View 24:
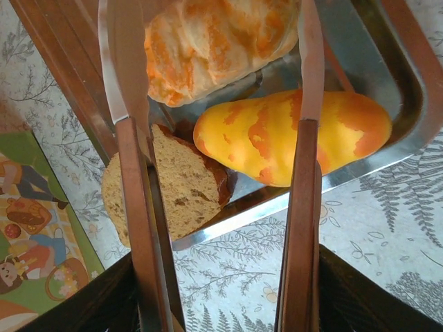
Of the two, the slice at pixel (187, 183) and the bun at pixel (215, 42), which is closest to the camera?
The bun
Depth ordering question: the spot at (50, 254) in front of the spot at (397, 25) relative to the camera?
No
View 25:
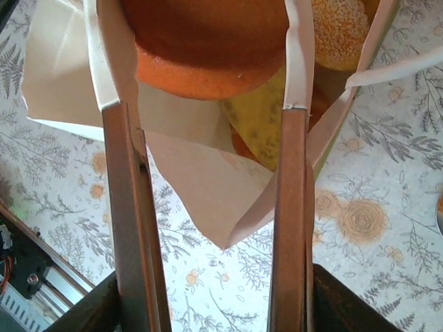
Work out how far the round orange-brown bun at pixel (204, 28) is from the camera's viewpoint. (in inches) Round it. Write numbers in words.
Five inches
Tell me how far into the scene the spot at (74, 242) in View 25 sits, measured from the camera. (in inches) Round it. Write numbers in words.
Eighteen inches
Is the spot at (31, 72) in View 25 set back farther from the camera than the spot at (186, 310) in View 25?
No
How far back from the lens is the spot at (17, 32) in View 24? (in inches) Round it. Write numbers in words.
Eleven inches
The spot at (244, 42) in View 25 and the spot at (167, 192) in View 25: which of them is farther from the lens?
The spot at (167, 192) in View 25
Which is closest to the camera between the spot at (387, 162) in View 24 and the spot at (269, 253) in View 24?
The spot at (387, 162) in View 24
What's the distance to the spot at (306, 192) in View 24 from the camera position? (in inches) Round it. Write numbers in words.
Three inches
